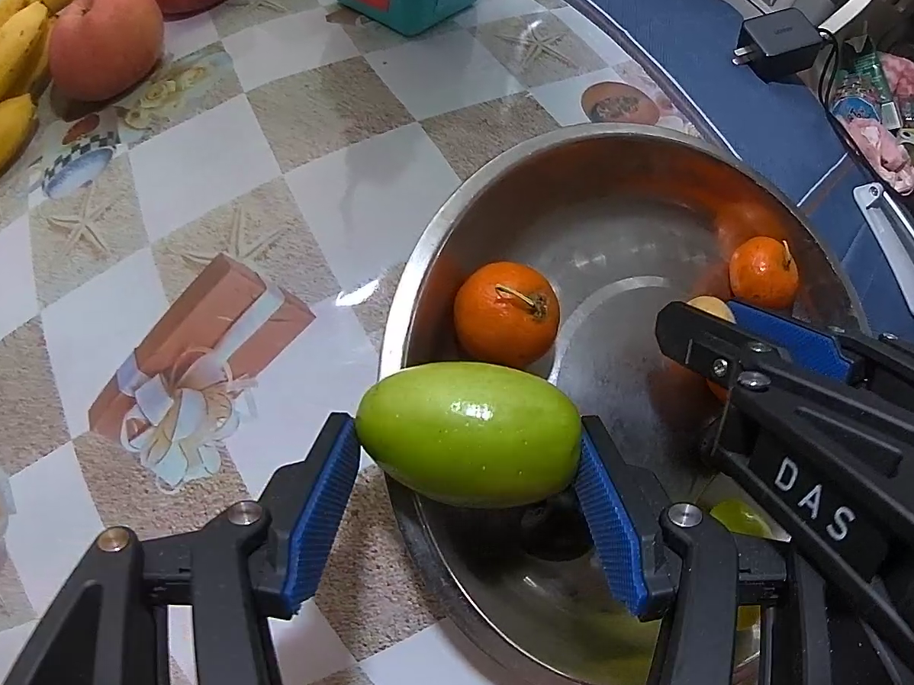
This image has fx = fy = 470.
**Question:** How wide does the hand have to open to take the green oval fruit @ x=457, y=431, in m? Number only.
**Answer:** 0.033

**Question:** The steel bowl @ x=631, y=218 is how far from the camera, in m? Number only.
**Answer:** 0.204

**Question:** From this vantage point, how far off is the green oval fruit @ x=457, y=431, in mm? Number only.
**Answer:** 97

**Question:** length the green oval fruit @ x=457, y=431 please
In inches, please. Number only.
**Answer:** 2.1

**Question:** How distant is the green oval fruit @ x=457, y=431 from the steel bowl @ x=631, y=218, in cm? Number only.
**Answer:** 14.9

